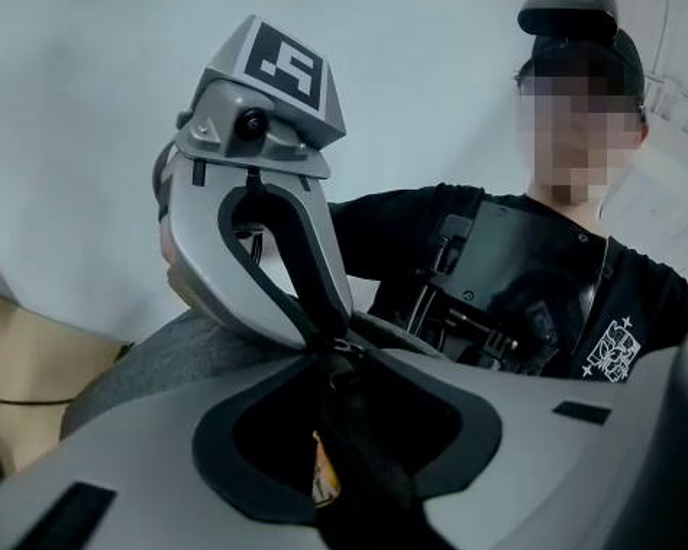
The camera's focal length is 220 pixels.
**What's the camera depth reading for point (312, 87), in mm? Just the number.**
104

**how far point (329, 294) from point (223, 232)
Give it in mm. Just the number.**
64

**Please determine how far apart point (270, 164) and point (330, 306) are. Give it in mm. Just the number.**
87

**How much distance separates the camera from point (270, 164), in mm? Just the number.**
110

